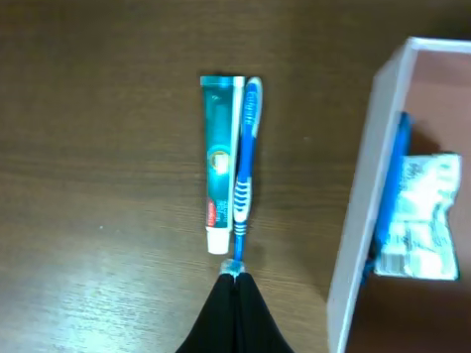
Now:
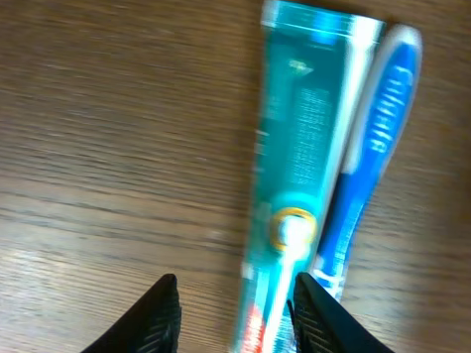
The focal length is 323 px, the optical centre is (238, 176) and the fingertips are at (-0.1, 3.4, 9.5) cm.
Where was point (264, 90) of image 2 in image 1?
[204, 108]
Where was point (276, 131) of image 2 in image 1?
[210, 123]
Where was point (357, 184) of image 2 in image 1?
[247, 140]
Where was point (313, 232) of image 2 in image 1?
[231, 162]
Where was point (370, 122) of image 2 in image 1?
[244, 114]
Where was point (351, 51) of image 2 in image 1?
[235, 89]
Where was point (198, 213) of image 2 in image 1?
[188, 167]
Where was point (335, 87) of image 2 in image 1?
[230, 103]
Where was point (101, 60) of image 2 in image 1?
[148, 109]
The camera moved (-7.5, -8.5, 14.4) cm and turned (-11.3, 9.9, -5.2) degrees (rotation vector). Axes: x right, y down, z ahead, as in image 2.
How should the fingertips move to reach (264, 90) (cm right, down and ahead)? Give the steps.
Same point in image 1: (204, 108)
Lens distortion: small
Without the rotation = (204, 108) rotated by (11.3, -9.9, 5.2) degrees = (152, 28)
Shift in x = 152 - 264 = -112 px
Pixels from centre = 152 - 238 = -86 px
Depth = (focal length * move right - pixels from centre * move ahead) / shift = (323 * (-7.5) - (-86) * 14.4) / (-112) = (-2422.5 - (-1238.4)) / (-112) = -1184.1 / (-112) = 10.6 cm
Right of the camera = (x - centre x) * depth / focal length = (264 - 238) * 10.6 / 323 = 0.9 cm
Down from the camera = (y - centre y) * depth / focal length = (90 - 176) * 10.6 / 323 = -2.8 cm
From the fingertips = (right, down, depth) - fingertips = (0.9, -2.8, 10.6) - (-0.1, 3.4, 9.5) = (1.0, -6.2, 1.1) cm
Between the fingers? no
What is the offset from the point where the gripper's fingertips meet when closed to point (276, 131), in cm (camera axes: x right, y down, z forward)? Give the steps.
Same point in image 1: (210, 123)
Lens distortion: small
Without the rotation = (210, 123) rotated by (11.3, -9.9, 5.2) degrees = (157, 46)
Shift in x = 157 - 276 = -119 px
Pixels from centre = 157 - 238 = -81 px
Depth = (focal length * move right - pixels from centre * move ahead) / shift = (323 * (-7.5) - (-81) * 14.4) / (-119) = (-2422.5 - (-1166.4)) / (-119) = -1256.1 / (-119) = 10.6 cm
Right of the camera = (x - centre x) * depth / focal length = (276 - 238) * 10.6 / 323 = 1.2 cm
Down from the camera = (y - centre y) * depth / focal length = (131 - 176) * 10.6 / 323 = -1.5 cm
From the fingertips = (right, down, depth) - fingertips = (1.2, -1.5, 10.6) - (-0.1, 3.4, 9.5) = (1.3, -4.9, 1.1) cm
Between the fingers? no
